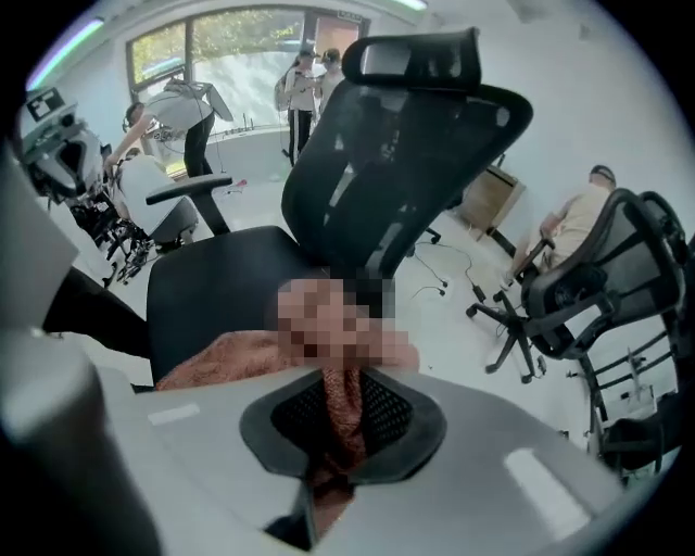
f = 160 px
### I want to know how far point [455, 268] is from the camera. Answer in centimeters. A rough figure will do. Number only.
117

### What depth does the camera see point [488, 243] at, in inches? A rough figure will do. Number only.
60

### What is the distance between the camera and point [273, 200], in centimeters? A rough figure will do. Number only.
146

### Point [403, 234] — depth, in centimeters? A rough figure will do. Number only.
28

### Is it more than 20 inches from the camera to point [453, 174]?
No.

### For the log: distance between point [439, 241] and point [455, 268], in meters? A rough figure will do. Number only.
0.32

